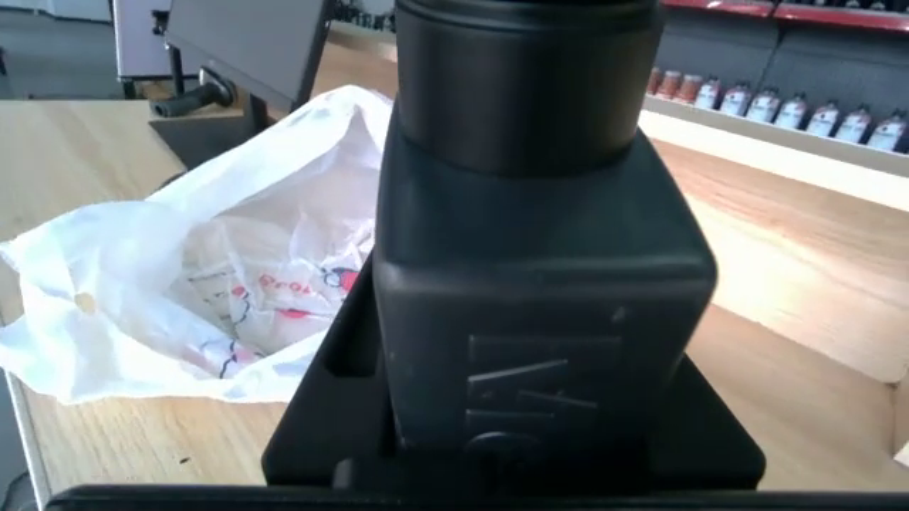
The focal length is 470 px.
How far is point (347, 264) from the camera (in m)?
0.411
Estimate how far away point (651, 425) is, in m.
0.065
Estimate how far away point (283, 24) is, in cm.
46.9
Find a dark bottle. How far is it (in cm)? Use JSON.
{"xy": [544, 267], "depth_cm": 5.0}
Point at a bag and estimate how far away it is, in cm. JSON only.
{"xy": [188, 283], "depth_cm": 35.3}
